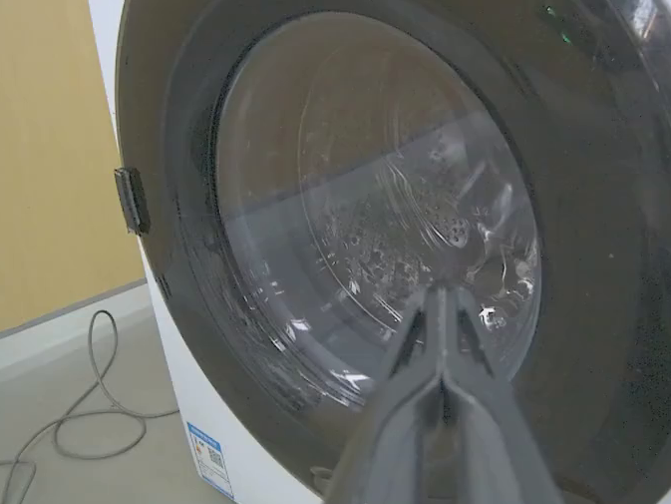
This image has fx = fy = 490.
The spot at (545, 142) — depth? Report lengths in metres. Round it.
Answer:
0.22
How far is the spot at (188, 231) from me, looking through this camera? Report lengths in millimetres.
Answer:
481
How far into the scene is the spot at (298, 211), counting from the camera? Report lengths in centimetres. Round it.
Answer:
46
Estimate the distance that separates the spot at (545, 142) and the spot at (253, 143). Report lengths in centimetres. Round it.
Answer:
28
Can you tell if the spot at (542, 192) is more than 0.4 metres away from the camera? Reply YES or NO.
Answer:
NO
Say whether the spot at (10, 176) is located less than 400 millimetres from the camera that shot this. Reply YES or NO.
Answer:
NO
